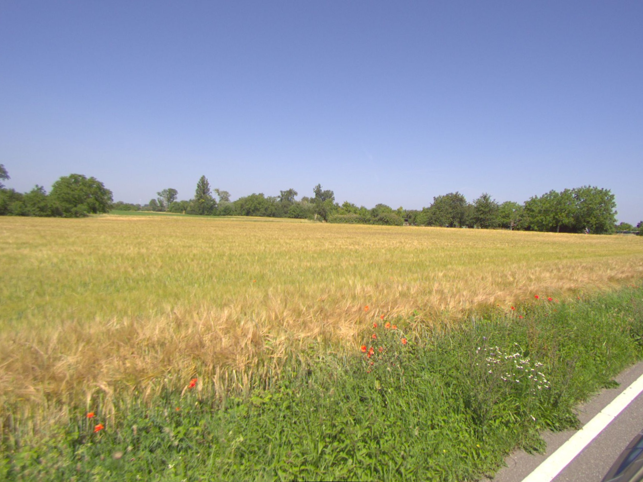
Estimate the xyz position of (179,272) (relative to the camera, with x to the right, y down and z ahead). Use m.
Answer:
(-3.57, 0.76, 10.12)

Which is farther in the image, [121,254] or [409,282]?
[121,254]

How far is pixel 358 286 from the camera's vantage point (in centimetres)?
839

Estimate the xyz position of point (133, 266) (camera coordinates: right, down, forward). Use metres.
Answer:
(-5.02, 0.67, 10.83)

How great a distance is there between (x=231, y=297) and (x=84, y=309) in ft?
6.95

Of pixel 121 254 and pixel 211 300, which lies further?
pixel 121 254

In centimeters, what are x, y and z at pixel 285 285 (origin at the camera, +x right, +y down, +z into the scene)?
(-76, 90, 845)

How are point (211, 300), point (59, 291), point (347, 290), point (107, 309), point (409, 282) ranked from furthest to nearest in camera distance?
1. point (409, 282)
2. point (59, 291)
3. point (347, 290)
4. point (211, 300)
5. point (107, 309)

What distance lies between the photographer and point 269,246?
61.9 feet

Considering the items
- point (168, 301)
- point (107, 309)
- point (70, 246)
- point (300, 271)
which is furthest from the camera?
point (70, 246)

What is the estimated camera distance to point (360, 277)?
1062 cm

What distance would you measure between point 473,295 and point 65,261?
36.4 feet

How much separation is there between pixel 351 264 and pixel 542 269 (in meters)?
6.15

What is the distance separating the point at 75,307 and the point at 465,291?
6693mm

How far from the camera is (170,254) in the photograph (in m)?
13.9

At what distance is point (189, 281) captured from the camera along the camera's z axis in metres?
9.28

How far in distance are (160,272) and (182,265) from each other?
1045 millimetres

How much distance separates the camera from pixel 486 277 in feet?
34.7

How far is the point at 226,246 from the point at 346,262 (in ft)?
23.9

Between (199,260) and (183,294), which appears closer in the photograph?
(183,294)

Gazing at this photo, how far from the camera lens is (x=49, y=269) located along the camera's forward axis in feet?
35.6

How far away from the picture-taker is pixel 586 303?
22.7 ft

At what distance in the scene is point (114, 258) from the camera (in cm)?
1235
